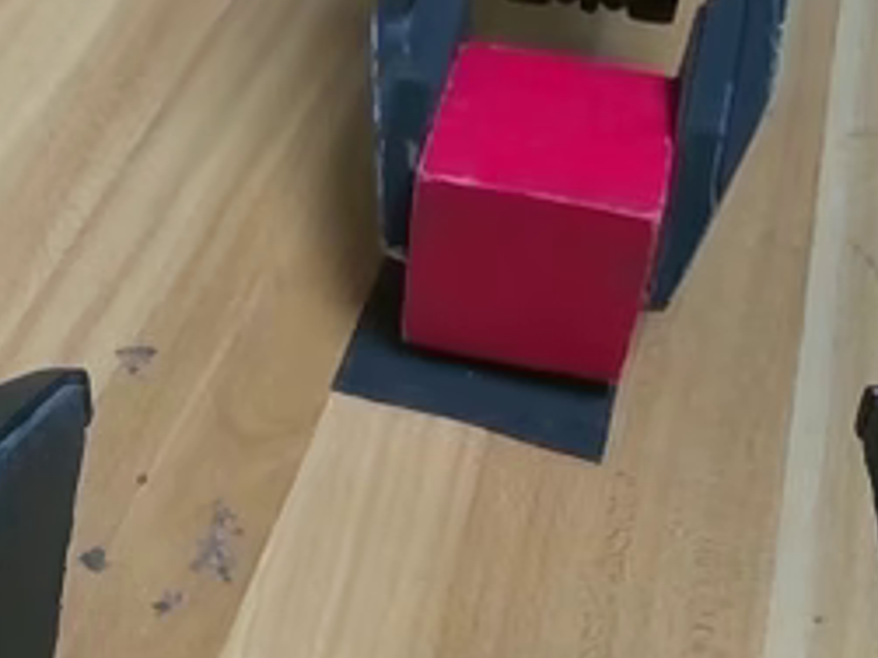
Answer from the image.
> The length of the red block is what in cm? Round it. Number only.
6
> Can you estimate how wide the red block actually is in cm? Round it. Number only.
4
